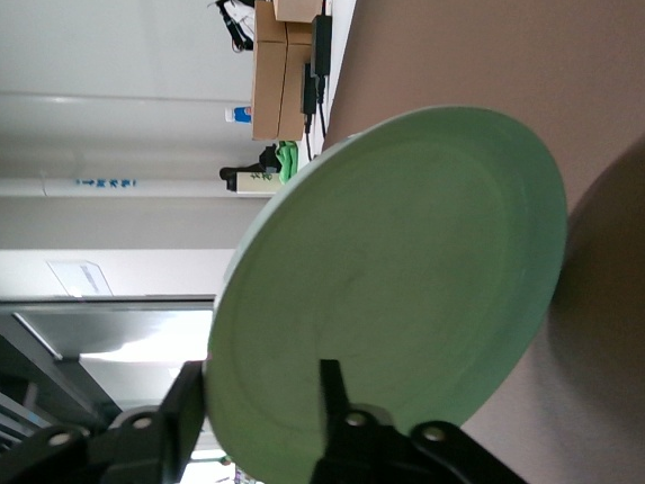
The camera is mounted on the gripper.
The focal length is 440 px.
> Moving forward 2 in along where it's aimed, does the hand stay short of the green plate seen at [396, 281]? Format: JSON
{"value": false}
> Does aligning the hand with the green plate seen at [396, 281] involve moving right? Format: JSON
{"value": true}
